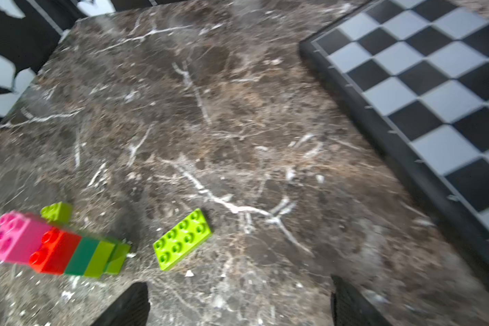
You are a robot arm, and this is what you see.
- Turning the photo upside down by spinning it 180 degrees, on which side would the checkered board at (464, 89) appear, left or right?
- left
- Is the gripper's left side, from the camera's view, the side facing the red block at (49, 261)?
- yes
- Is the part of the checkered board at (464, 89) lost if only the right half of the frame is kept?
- no
